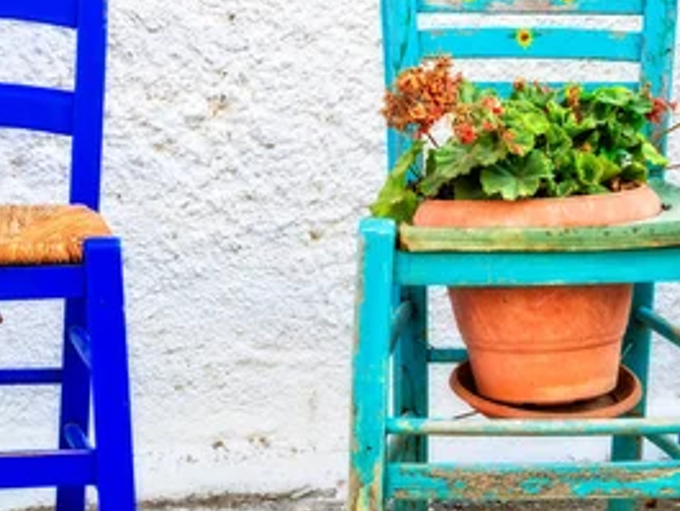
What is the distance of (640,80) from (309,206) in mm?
673

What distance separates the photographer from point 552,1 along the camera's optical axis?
7.80 ft

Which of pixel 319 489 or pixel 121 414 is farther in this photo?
pixel 319 489

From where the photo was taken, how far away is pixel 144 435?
2.80 metres

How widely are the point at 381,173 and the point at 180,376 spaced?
20.2 inches

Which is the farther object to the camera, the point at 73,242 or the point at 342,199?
the point at 342,199

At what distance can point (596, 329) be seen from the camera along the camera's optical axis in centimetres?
215

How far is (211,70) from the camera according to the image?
2713 mm

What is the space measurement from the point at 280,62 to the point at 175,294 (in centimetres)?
45

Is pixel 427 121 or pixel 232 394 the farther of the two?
pixel 232 394

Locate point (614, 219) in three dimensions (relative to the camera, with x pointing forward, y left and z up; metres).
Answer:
(2.06, -0.36, 0.05)

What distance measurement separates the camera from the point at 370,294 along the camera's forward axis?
2041 millimetres

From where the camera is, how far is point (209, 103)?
8.93 ft

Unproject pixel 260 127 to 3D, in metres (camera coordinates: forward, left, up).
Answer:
(2.74, 0.14, 0.23)

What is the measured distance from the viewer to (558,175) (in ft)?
6.91

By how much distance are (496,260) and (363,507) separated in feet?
1.25

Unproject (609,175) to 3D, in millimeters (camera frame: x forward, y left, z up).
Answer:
(2130, -370, 109)

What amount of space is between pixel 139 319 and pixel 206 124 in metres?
0.37

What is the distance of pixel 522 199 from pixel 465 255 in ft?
0.37

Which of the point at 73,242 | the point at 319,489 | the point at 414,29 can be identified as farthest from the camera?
the point at 319,489

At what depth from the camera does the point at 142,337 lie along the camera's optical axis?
9.05ft

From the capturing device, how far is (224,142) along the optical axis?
8.99ft

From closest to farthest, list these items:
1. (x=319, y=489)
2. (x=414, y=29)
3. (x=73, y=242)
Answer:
(x=73, y=242) → (x=414, y=29) → (x=319, y=489)
